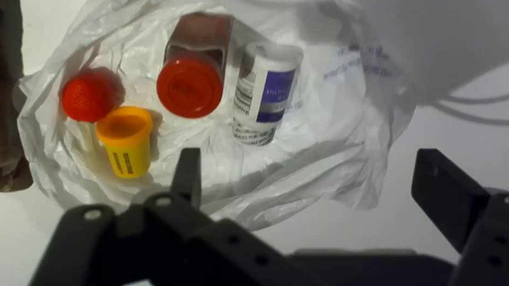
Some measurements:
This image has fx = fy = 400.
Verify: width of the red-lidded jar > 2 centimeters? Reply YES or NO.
YES
